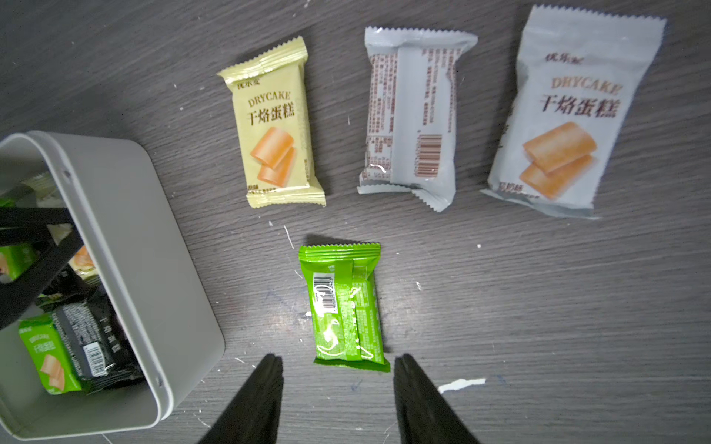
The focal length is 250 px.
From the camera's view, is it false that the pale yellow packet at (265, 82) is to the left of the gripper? No.
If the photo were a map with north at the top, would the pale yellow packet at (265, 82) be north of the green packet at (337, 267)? Yes.
